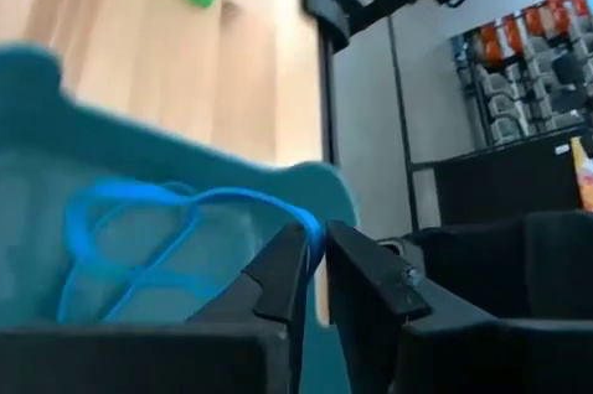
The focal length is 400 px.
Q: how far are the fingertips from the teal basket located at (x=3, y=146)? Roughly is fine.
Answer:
It's 0.11 meters.
